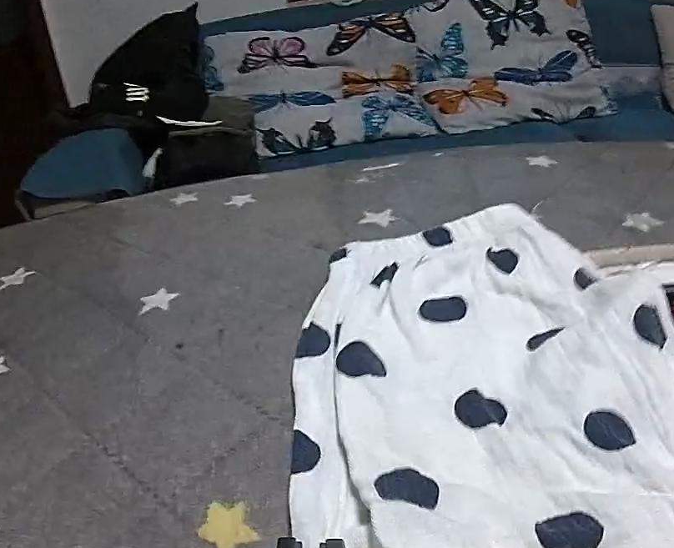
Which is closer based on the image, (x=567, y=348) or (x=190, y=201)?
(x=567, y=348)

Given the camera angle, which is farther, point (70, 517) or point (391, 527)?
point (70, 517)

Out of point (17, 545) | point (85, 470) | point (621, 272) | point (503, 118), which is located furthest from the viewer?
point (503, 118)

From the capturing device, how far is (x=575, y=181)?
0.398 m

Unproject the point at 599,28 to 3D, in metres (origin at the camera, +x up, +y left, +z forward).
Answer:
(0.798, -0.805, 1.715)

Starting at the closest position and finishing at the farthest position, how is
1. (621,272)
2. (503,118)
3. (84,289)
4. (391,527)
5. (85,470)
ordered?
(391,527)
(85,470)
(621,272)
(84,289)
(503,118)

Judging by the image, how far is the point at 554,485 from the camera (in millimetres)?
171

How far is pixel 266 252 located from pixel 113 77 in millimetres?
1601

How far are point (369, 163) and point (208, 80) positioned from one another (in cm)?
138.5

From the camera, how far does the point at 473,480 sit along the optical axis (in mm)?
176

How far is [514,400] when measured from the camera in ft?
0.675

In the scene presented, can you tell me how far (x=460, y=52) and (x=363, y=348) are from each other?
1.627 meters

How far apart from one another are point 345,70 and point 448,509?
5.365ft

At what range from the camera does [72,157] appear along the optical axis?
124.3cm

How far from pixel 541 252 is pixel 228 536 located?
18.8 cm

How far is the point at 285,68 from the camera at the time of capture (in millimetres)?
1675

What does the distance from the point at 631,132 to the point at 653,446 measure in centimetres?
159.2

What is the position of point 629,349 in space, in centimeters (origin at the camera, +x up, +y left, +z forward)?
(-2.5, -11.4, 22.3)

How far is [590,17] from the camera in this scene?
1704mm

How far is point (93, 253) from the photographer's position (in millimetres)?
395

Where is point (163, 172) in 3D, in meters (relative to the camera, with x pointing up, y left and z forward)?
(0.242, 0.388, 1.375)

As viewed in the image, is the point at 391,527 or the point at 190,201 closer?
the point at 391,527

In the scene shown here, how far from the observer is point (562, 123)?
1.631 m
